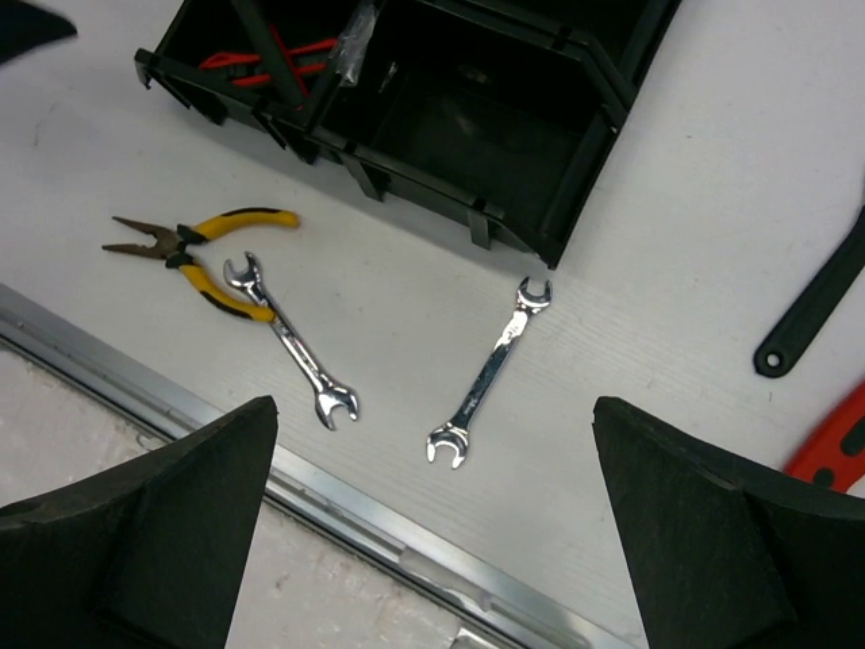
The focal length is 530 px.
How far is it, along the gripper's heading, from the fingertips to the silver open-end wrench at column 331, row 395 in cm? Number only.
Answer: 13.7
Looking at the image, is the silver open-end wrench at column 331, row 395 situated on the gripper's left or right?
Answer: left
How far should the end effector advance along its axis to be level with the small wrench at column 452, row 436 in cm? Number only.
Answer: 10.8
Am I to the right of the small wrench at column 452, row 436, meaning I should slide left?
Answer: no
